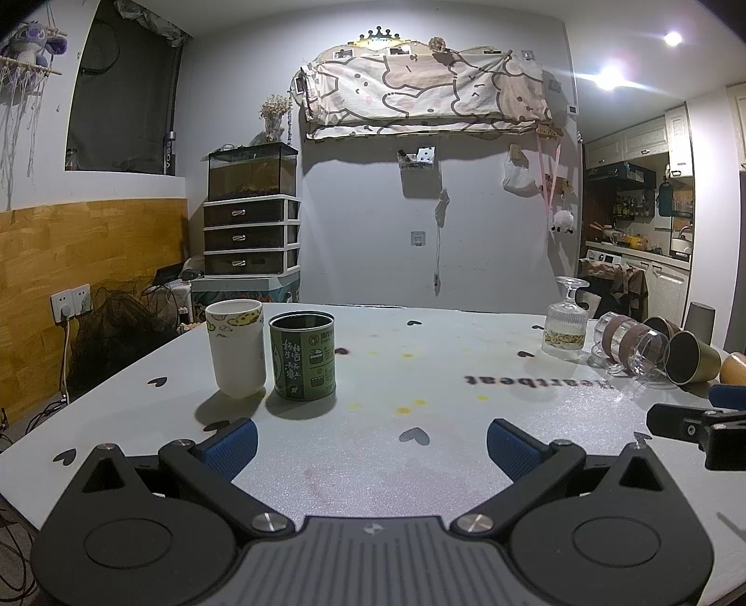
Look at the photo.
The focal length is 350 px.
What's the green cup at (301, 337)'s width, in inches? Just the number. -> 2.6
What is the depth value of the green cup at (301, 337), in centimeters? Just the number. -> 34.8
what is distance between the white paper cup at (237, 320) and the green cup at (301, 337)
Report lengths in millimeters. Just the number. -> 69
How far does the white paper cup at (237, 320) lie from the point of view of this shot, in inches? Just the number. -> 13.0
